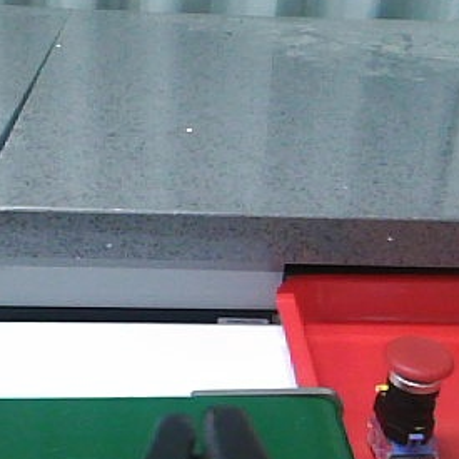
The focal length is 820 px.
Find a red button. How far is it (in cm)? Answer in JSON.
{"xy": [421, 361], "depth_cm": 45.1}
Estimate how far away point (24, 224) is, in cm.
56.1
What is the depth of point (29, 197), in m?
0.571
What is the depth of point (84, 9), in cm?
110.4
